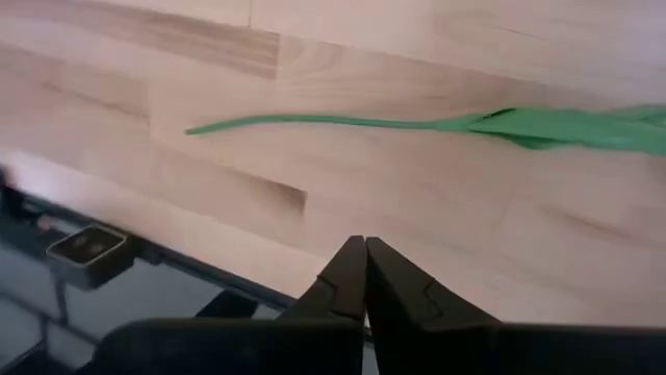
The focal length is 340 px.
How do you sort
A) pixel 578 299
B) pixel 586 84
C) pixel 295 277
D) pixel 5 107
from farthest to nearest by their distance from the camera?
1. pixel 5 107
2. pixel 295 277
3. pixel 578 299
4. pixel 586 84

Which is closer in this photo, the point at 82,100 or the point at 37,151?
the point at 82,100

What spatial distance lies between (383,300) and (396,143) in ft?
0.428

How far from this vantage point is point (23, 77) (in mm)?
275

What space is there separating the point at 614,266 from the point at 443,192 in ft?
0.320

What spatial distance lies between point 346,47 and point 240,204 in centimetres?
13.2

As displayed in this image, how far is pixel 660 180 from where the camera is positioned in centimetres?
16.0

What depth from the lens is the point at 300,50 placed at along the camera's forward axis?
194 millimetres

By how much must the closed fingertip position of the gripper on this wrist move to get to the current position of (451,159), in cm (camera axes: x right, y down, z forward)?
(5.5, -3.5, 7.8)

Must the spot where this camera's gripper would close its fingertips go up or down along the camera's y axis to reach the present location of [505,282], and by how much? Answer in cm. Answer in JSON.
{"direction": "down", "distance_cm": 3.8}

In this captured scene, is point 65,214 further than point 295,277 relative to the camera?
Yes

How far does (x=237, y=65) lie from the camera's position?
0.688 feet

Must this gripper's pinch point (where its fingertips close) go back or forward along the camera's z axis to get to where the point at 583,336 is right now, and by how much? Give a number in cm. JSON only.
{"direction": "back", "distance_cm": 7.5}

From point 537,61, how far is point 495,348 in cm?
16.7

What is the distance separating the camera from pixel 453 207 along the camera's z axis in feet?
0.644

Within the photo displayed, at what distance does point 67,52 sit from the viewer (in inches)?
9.86

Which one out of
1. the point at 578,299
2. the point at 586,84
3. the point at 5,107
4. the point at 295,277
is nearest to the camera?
the point at 586,84

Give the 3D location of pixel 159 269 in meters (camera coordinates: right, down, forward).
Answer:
(-0.157, 0.072, 0.298)

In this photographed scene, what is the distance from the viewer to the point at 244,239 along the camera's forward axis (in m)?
0.256

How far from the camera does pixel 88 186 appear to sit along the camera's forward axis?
29.3cm

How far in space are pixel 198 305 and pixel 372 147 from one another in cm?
21.7

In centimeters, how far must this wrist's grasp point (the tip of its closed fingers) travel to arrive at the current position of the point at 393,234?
10.9

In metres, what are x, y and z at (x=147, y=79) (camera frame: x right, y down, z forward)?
(-0.133, -0.078, 0.236)

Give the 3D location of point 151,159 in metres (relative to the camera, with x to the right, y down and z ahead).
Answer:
(-0.143, -0.023, 0.259)

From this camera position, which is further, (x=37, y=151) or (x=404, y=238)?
(x=37, y=151)

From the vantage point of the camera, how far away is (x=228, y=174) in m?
0.240

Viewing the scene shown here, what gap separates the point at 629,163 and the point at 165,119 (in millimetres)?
281
